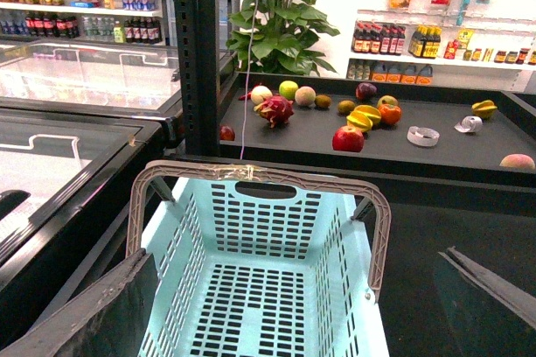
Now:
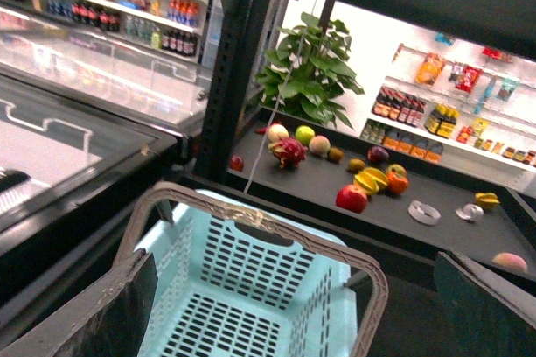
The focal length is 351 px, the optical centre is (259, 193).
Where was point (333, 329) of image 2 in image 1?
[350, 261]
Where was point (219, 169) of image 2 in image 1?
[210, 143]
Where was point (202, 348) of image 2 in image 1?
[234, 311]
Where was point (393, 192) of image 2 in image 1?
[387, 124]
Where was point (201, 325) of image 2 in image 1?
[229, 291]
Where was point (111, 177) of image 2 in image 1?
[106, 174]
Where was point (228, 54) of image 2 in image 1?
[187, 24]
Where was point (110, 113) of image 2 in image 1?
[90, 115]
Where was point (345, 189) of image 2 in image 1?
[339, 131]
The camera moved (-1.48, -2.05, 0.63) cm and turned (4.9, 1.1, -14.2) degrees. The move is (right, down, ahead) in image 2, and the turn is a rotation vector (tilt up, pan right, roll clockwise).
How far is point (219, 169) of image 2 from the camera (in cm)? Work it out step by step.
Same point in image 1: (210, 143)
Lens distortion: small
With the camera's turn undone = (210, 143) rotated by (-4.9, -1.1, 14.2) degrees = (214, 162)
Shift in y = 162 - 169 = -7 px, too small to triangulate
Estimated depth ≈ 93.2 cm
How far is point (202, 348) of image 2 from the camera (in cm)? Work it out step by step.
Same point in image 1: (234, 311)
Lens distortion: small
With the camera's turn undone = (234, 311) rotated by (-4.9, -1.1, 14.2) degrees = (193, 334)
Shift in y = 334 - 348 = -14 px
Pixels from centre = 334 - 193 = 141 px
Depth = (focal length · move down - pixels from centre · move ahead) / shift = (351 · (-2.05) - 141 · 0.63) / (-14) = (-719.55 - 88.83) / (-14) = -808.38 / (-14) = 57.7 cm
